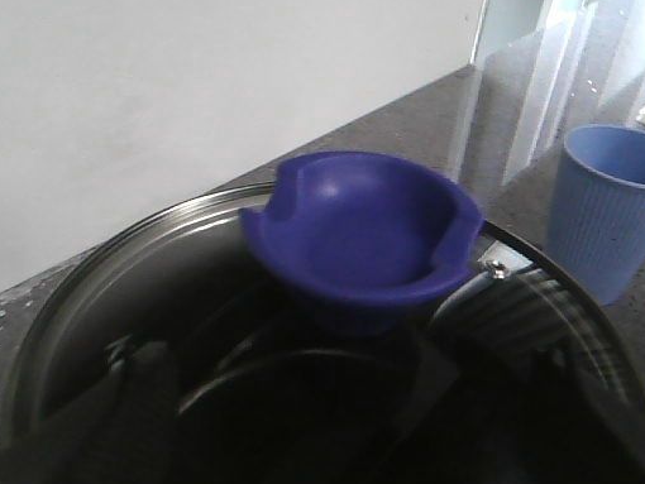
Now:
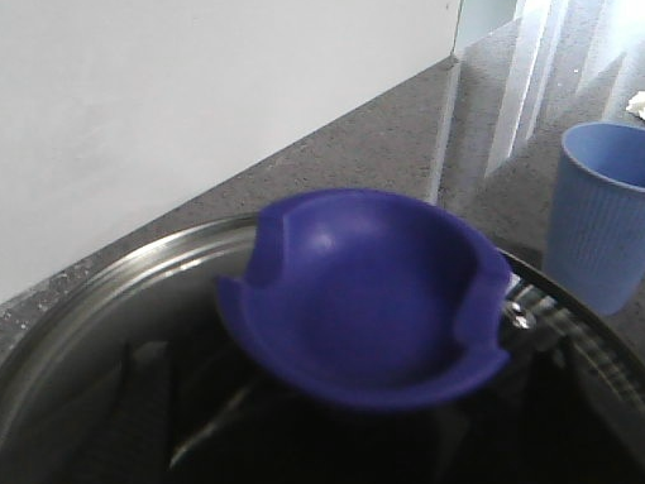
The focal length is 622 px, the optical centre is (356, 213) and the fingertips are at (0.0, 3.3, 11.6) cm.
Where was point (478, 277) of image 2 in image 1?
[455, 220]
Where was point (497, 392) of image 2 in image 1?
[476, 338]
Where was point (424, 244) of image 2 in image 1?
[412, 195]
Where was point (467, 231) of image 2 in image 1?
[447, 189]
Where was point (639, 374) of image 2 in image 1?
[608, 333]
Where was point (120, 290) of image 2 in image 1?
[157, 238]
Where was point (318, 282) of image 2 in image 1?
[324, 219]
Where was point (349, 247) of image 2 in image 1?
[351, 195]
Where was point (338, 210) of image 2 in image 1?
[344, 167]
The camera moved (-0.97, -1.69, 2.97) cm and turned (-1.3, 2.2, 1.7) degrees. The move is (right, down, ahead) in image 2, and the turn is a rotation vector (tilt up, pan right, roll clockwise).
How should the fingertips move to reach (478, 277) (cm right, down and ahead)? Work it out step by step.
In image 1: (455, 220)
Lens distortion: small
With the camera's turn undone = (455, 220) rotated by (1.3, -2.2, -1.7) degrees = (431, 203)
Parallax in y = 203 − 277 = -74 px
Pixels from centre = 203 − 213 = -10 px
Depth = (focal length × move down − pixels from centre × move ahead) ÷ parallax = (622 × (-1.69) − (-10) × 2.97) ÷ (-74) = (-1051.18 − (-29.7)) ÷ (-74) = -1021.48 ÷ (-74) = 13.8 cm
Right of the camera = (x − centre x) × depth ÷ focal length = (478 − 356) × 13.8 ÷ 622 = 2.7 cm
Down from the camera = (y − centre y) × depth ÷ focal length = (277 − 213) × 13.8 ÷ 622 = 1.4 cm
Offset = (right, down, depth) − fingertips = (2.7, 1.4, 13.8) − (0.0, 3.3, 11.6) = (2.7, -1.9, 2.2) cm
If I closed now, would that point be between the fingertips? no
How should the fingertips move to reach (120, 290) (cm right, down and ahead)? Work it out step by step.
In image 1: (157, 238)
Lens distortion: small
With the camera's turn undone = (157, 238) rotated by (1.3, -2.2, -1.7) degrees = (131, 230)
Parallax in y = 230 − 290 = -60 px
Pixels from centre = 230 − 213 = 17 px
Depth = (focal length × move down − pixels from centre × move ahead) ÷ parallax = (622 × (-1.69) − 17 × 2.97) ÷ (-60) = (-1051.18 − 50.49) ÷ (-60) = -1101.67 ÷ (-60) = 18.4 cm
Right of the camera = (x − centre x) × depth ÷ focal length = (120 − 356) × 18.4 ÷ 622 = -7.0 cm
Down from the camera = (y − centre y) × depth ÷ focal length = (290 − 213) × 18.4 ÷ 622 = 2.3 cm
Offset = (right, down, depth) − fingertips = (-7.0, 2.3, 18.4) − (0.0, 3.3, 11.6) = (-7.0, -1.0, 6.8) cm
If I closed now, would that point be between the fingertips? no
